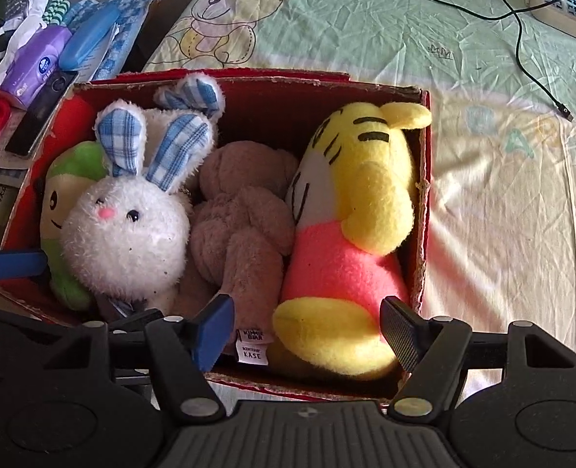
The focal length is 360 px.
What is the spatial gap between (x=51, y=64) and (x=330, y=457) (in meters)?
0.673

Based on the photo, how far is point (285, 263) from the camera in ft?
0.732

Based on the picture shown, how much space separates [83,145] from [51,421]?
0.250 metres

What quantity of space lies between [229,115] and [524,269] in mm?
294

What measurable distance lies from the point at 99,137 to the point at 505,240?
338 millimetres

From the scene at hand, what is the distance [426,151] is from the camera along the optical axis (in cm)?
19.8

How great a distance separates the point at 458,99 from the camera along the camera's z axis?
1.173 feet

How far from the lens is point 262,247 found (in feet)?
0.692

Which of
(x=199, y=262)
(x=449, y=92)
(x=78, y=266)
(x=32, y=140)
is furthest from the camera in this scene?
(x=32, y=140)

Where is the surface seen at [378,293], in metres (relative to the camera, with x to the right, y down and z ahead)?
(0.043, 0.029, 0.170)

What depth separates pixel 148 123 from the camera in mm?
238

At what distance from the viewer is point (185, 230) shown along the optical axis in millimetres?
216

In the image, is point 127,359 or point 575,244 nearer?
point 127,359

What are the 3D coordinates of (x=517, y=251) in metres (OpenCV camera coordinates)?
(0.213, 0.019, 0.293)

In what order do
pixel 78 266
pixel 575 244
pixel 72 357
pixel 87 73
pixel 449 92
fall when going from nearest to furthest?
pixel 72 357 → pixel 78 266 → pixel 575 244 → pixel 449 92 → pixel 87 73

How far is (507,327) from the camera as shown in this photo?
272 mm

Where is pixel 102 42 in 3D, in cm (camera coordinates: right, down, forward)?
(-32.2, -31.9, 50.1)

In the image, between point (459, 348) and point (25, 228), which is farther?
point (25, 228)

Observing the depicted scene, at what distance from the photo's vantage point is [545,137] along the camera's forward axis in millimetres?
326

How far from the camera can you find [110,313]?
242 mm

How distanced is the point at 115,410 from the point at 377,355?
12.8 cm

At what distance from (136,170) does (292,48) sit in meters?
0.298

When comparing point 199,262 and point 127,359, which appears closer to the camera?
point 127,359
